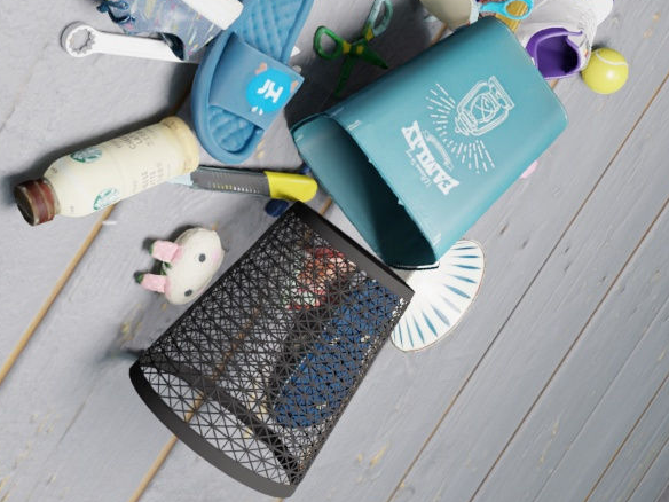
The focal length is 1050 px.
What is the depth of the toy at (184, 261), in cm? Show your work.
Opposite edges: (207, 228), (169, 303)
True span parallel to the image plane: about 8.8 cm
Span in pixels = sqrt((207 - 169)^2 + (303 - 228)^2) = 84 px
Depth = focal length * true span / span in pixels = 1050 * 8.8 / 84 = 110.0 cm
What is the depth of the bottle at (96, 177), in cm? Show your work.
Opposite edges: (18, 208), (195, 137)
True span parallel to the image plane: about 17.3 cm
Span in pixels = sqrt((195 - 18)^2 + (208 - 137)^2) = 191 px
Depth = focal length * true span / span in pixels = 1050 * 17.3 / 191 = 95.1 cm
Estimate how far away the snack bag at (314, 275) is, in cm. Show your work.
Opposite edges: (326, 245), (296, 312)
True span parallel to the image plane: about 8.8 cm
Span in pixels = sqrt((326 - 296)^2 + (312 - 245)^2) = 73 px
Depth = focal length * true span / span in pixels = 1050 * 8.8 / 73 = 126.6 cm
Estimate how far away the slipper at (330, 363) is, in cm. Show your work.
Opposite edges: (382, 286), (288, 428)
True span parallel to the image plane: about 21.5 cm
Span in pixels = sqrt((382 - 288)^2 + (428 - 286)^2) = 170 px
Depth = focal length * true span / span in pixels = 1050 * 21.5 / 170 = 132.8 cm
